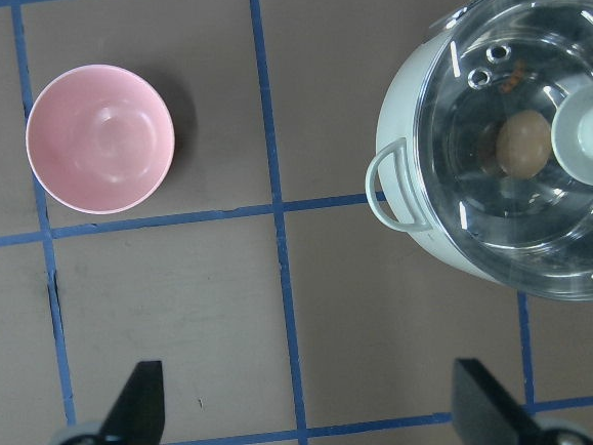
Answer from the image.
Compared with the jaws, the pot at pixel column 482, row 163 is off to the right.
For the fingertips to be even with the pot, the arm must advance 251 millimeters.
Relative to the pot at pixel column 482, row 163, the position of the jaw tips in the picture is lower.
